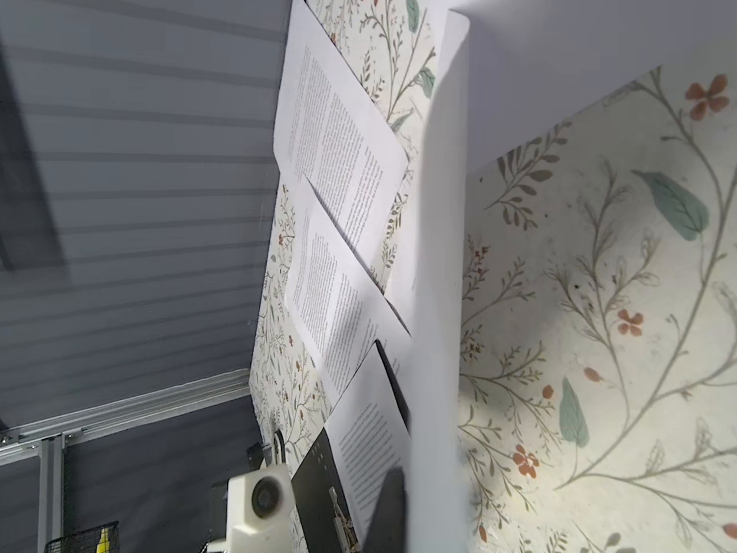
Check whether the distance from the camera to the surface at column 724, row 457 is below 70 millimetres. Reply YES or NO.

NO.

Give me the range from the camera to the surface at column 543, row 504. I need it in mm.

About 223 millimetres.

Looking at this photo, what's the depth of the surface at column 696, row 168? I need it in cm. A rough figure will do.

About 13 centimetres.

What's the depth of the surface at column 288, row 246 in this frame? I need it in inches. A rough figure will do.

About 23 inches.

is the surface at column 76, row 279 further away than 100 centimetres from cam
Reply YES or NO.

NO.

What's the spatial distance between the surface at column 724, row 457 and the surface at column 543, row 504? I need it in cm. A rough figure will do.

About 11 centimetres.

